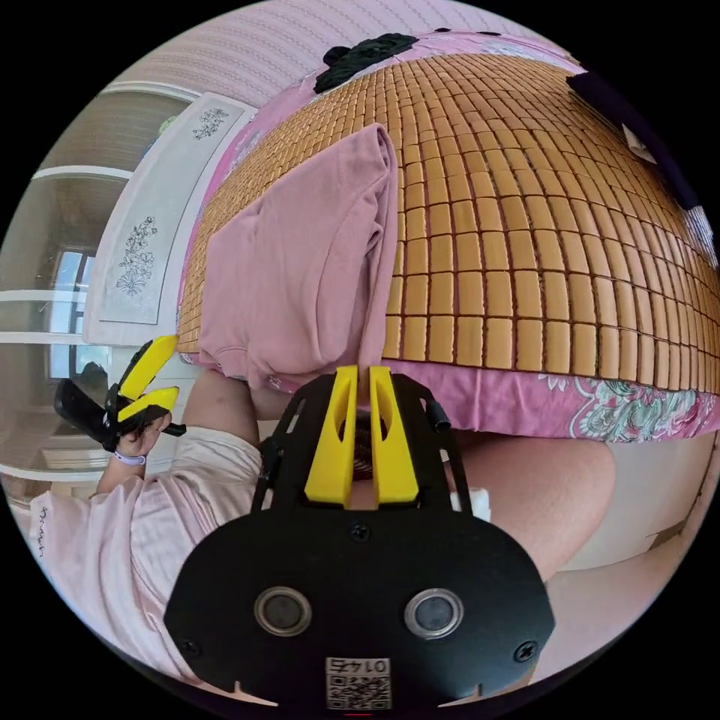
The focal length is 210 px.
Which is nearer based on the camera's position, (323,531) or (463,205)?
(323,531)

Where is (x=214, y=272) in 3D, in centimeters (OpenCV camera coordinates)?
(-26.2, -17.2, 31.5)

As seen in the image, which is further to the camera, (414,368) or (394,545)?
(414,368)

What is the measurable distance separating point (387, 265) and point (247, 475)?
0.344 metres

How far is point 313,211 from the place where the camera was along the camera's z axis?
6.75 inches

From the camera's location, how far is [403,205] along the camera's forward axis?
164 mm

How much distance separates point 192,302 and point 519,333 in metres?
0.805

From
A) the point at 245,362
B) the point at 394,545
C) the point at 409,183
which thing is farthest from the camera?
the point at 245,362

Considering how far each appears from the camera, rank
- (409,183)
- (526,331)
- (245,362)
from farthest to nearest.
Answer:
(245,362) → (409,183) → (526,331)

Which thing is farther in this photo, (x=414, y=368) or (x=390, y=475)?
(x=414, y=368)

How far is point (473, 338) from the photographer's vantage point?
0.133 meters

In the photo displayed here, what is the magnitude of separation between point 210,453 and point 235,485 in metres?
0.077

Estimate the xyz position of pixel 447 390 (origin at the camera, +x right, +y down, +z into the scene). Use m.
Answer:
(0.069, 0.018, 0.150)

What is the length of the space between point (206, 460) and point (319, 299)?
31.1 cm

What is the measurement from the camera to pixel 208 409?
0.347 metres

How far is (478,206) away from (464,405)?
16.3 cm

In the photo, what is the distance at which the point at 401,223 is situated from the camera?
0.545ft

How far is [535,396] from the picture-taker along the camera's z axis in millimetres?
116

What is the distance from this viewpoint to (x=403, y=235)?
0.543 ft

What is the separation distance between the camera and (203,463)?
0.853 feet

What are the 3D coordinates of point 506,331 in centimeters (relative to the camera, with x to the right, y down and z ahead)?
(10.2, -2.4, 12.1)

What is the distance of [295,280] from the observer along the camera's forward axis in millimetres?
188

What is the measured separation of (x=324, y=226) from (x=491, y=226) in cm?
14.2
